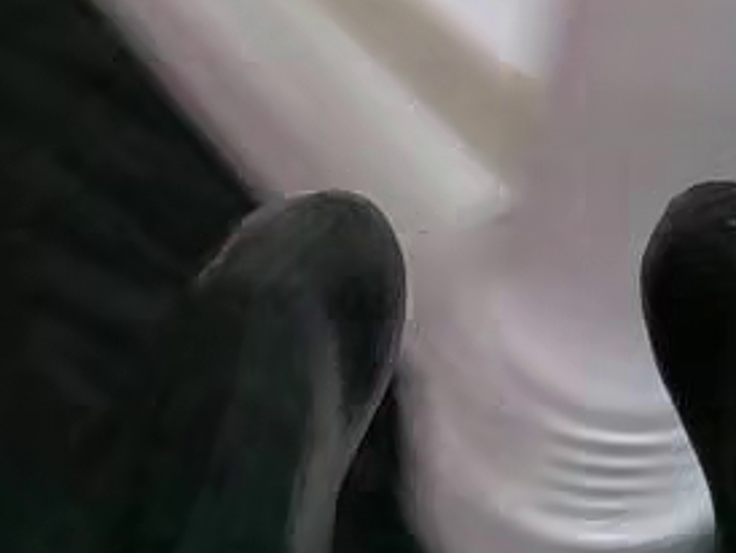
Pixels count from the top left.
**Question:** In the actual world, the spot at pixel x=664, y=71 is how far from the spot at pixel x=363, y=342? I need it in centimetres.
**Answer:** It's about 5.5 centimetres.

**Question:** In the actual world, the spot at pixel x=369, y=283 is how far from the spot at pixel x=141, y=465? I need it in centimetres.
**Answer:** It's about 3.4 centimetres.

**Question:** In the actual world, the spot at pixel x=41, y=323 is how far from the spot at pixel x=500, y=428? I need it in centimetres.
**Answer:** It's about 10.6 centimetres.

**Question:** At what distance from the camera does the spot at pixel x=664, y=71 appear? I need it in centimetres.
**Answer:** Close to 12.2 centimetres.

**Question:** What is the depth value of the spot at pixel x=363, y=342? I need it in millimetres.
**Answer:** Approximately 89 millimetres.

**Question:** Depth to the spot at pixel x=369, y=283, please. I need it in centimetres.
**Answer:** Depth: 9.2 centimetres.

